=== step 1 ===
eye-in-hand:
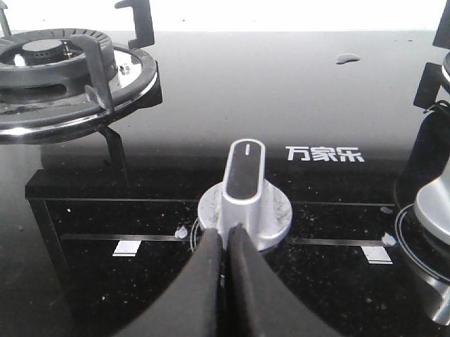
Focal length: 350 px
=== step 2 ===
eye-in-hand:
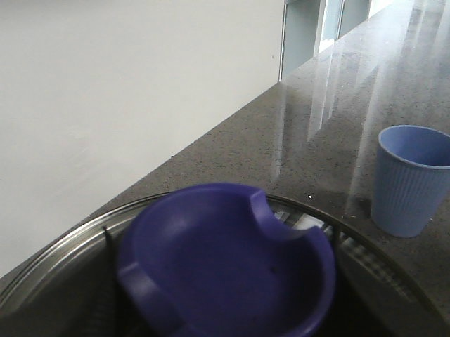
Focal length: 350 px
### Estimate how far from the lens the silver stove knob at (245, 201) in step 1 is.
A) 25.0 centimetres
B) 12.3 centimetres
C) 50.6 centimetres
B)

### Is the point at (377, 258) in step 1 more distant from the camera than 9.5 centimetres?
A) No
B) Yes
B)

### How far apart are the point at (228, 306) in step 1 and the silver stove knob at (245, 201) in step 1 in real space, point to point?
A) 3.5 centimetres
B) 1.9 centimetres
A)

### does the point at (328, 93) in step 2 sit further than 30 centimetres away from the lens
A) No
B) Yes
B)

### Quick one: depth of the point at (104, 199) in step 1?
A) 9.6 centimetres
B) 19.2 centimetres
B)

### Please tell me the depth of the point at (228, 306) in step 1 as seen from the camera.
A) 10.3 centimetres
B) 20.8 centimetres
A)

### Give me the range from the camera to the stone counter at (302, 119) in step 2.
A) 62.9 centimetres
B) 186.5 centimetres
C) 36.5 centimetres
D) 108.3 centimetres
A)

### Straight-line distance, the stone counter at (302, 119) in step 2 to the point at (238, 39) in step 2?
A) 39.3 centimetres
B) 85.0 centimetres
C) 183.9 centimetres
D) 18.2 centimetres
D)

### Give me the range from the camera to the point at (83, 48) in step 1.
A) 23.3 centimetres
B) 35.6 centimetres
A)

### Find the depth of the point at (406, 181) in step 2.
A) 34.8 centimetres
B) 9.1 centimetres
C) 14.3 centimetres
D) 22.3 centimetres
A)

